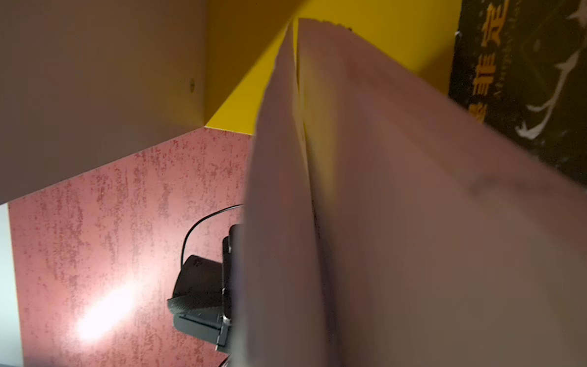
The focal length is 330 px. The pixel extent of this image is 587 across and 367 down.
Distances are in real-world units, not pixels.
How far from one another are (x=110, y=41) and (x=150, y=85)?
43 millimetres

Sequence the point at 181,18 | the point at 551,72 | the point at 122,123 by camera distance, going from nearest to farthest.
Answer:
1. the point at 551,72
2. the point at 122,123
3. the point at 181,18

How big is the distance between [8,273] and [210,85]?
32.14 inches

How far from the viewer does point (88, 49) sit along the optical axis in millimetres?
159

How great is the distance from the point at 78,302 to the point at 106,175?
306 millimetres

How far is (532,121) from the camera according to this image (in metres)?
0.166

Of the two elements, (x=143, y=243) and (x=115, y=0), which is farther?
(x=143, y=243)

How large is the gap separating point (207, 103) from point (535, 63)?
0.794 feet

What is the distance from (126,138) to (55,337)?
0.850 meters

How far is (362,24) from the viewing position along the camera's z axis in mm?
270

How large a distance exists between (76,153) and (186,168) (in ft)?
1.696

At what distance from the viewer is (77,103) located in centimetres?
15.7

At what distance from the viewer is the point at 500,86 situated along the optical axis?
0.200 meters

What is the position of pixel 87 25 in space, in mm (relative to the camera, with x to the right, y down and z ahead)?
(-94, -67, 156)

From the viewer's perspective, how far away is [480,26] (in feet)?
0.756

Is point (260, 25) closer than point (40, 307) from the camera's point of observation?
Yes

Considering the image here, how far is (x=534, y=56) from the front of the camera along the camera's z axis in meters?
0.171

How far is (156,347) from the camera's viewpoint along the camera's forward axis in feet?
2.543

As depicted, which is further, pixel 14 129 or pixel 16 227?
pixel 16 227

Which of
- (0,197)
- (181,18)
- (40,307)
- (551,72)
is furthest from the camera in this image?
(40,307)

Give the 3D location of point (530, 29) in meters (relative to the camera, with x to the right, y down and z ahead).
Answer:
(0.129, -0.078, 0.176)

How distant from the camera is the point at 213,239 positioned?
694 mm

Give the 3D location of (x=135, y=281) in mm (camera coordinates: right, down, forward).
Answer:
(-349, 205, 740)
